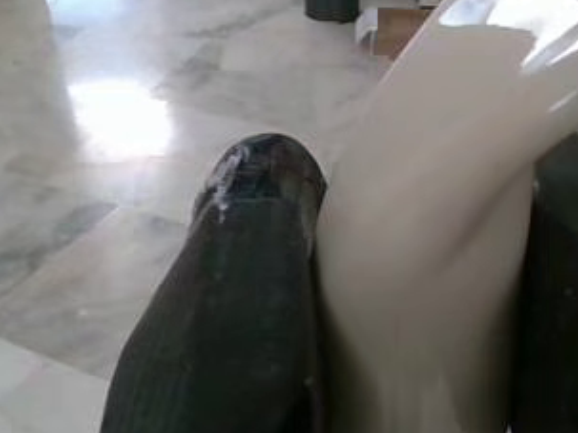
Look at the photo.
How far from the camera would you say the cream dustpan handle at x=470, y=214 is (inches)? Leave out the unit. 2.4
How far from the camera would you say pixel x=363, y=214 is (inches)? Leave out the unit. 2.5
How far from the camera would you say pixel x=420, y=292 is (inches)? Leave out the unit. 2.6
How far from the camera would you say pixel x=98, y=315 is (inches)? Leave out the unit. 41.1
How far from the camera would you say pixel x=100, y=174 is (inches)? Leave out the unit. 50.7
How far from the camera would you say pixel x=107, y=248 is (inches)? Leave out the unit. 45.1
